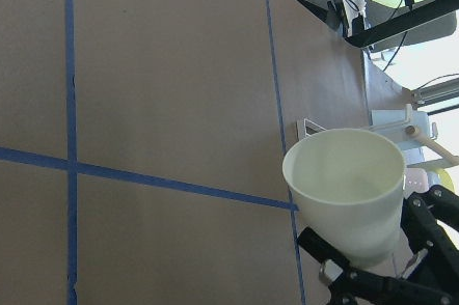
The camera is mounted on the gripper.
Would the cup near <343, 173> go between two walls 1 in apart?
no
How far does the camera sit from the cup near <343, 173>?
approx. 356 mm
